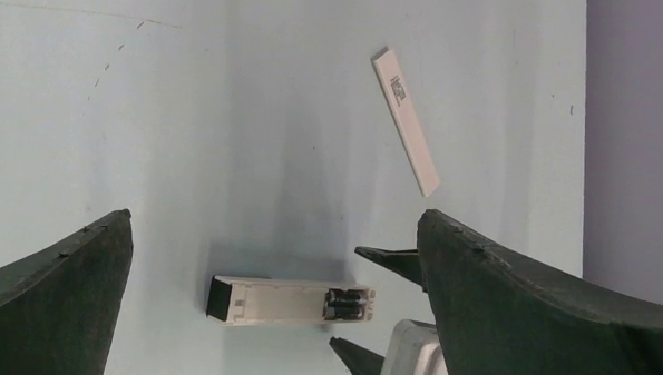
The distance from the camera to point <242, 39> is 33.1 centimeters.
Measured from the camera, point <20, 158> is 23.5 centimeters away.
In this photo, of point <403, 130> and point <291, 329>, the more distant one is point <403, 130>.
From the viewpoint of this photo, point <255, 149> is 34.5 centimeters away.
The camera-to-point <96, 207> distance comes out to 26.5 centimeters.
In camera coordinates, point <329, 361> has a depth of 41.0 centimeters.
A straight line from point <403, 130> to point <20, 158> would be 32.9 centimeters long.
